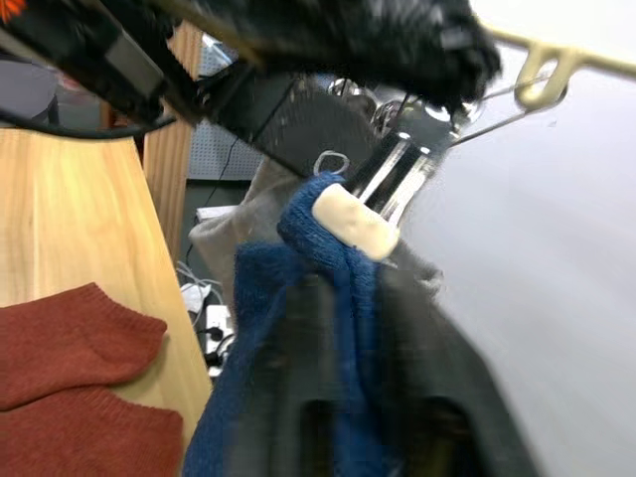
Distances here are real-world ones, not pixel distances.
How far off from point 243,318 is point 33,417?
217 mm

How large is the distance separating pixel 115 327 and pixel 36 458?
0.310 ft

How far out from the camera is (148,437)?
9.42 inches

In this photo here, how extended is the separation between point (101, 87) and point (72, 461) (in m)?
0.226

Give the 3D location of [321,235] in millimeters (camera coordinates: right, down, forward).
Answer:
(1, 0, 90)

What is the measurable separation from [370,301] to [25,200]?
1.403 ft

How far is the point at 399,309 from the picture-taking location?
76 mm

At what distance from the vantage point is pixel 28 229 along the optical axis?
35.4 cm

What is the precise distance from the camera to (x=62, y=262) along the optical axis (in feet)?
1.102

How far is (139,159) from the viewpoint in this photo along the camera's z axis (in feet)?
1.637

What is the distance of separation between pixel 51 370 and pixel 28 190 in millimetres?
225

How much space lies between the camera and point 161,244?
390mm

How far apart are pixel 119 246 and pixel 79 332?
0.105 metres

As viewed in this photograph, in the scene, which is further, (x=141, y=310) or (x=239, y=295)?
(x=141, y=310)

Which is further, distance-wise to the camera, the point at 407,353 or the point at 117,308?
the point at 117,308

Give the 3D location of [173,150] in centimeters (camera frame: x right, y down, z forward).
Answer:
(-17.6, -10.1, 47.2)

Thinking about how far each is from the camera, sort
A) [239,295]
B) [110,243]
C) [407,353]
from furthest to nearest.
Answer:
[110,243] → [239,295] → [407,353]

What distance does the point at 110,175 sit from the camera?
45.7 centimetres

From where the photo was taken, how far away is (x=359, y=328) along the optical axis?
3.24 inches

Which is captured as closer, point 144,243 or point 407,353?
point 407,353

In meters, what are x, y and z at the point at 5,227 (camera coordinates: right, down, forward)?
(-0.283, -0.005, 0.348)

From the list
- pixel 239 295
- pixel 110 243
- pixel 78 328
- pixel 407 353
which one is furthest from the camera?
pixel 110 243

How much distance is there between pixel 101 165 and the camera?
46.8 centimetres
